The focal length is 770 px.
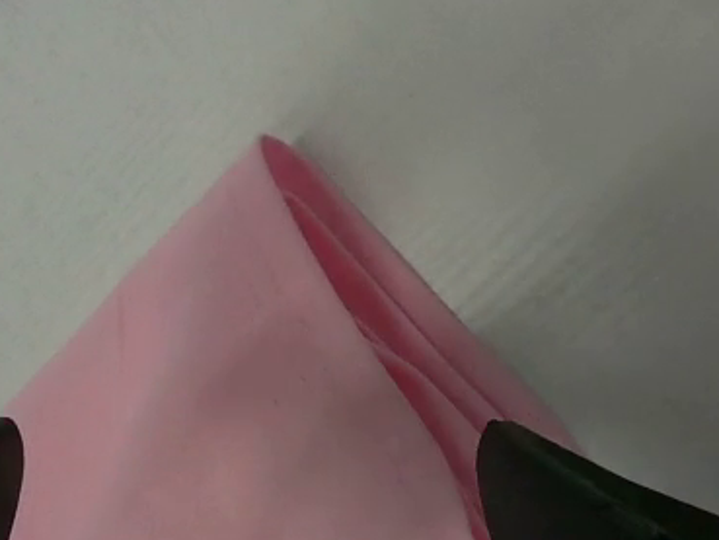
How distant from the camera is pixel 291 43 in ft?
0.677

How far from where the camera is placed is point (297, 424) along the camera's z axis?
0.200 meters

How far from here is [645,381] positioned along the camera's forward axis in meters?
0.173

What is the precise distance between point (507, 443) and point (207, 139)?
4.91 inches

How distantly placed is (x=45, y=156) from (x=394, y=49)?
0.117 metres

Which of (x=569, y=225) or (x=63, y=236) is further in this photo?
(x=63, y=236)

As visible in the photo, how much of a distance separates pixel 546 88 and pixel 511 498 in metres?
0.095

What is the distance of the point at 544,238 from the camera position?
0.181 m

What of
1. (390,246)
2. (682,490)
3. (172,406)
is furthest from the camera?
(172,406)

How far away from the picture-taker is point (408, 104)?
194mm

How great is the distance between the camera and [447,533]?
0.184 m

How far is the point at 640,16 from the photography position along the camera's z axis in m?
0.176

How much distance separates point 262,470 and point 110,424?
55 mm

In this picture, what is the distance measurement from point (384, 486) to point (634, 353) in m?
0.066

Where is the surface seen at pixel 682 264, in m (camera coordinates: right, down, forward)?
(0.067, -0.001, 0.171)

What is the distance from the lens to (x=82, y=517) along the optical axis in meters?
0.228

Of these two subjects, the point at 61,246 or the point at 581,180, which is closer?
the point at 581,180

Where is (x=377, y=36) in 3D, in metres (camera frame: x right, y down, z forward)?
(0.004, -0.058, 0.197)

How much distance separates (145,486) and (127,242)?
0.240 ft

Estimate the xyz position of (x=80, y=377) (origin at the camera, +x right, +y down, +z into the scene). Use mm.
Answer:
(-87, 33, 230)

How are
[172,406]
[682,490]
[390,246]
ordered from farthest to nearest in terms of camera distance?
[172,406], [390,246], [682,490]

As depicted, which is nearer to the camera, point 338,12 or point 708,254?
point 708,254

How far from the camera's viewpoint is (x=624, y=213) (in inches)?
6.90
